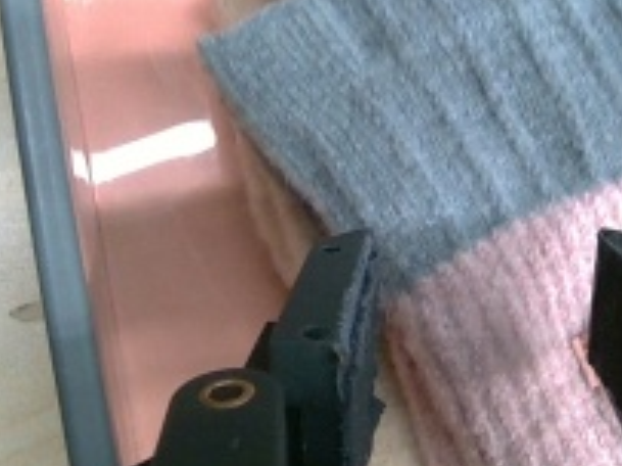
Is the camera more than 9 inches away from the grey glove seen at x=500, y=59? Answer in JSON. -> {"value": false}
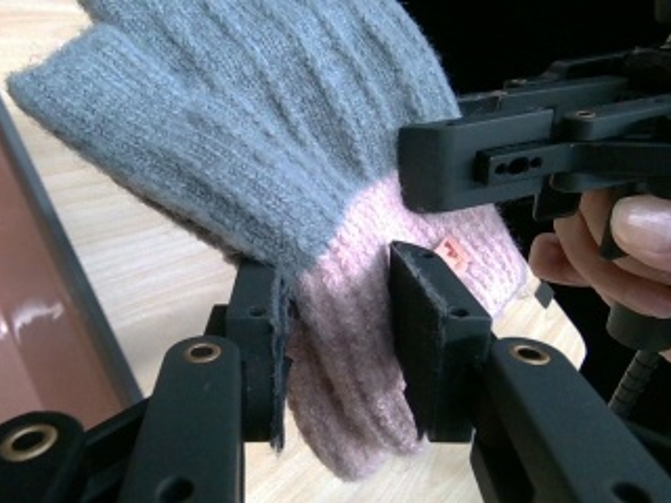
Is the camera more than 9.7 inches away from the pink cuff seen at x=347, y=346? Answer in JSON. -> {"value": false}
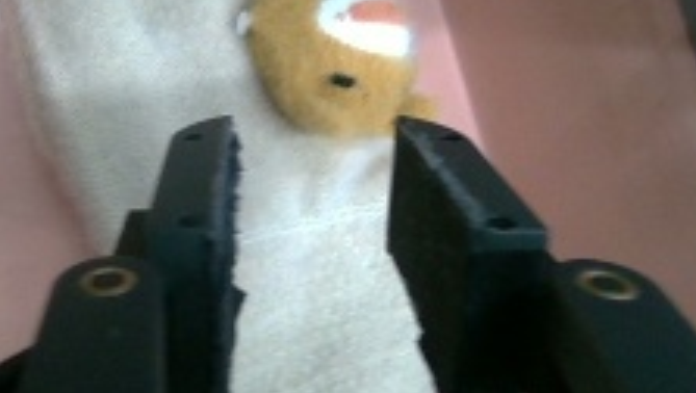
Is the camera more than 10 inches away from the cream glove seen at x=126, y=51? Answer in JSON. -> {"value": false}
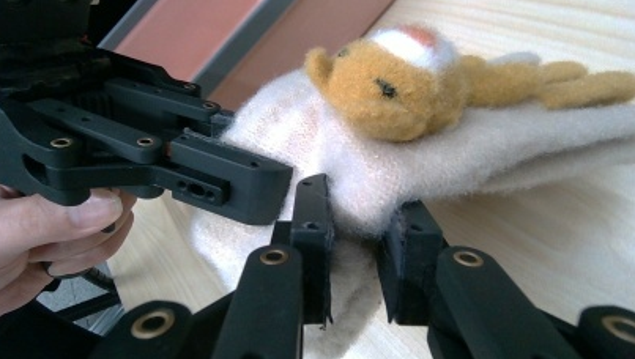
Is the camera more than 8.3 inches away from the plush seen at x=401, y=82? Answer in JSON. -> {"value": false}
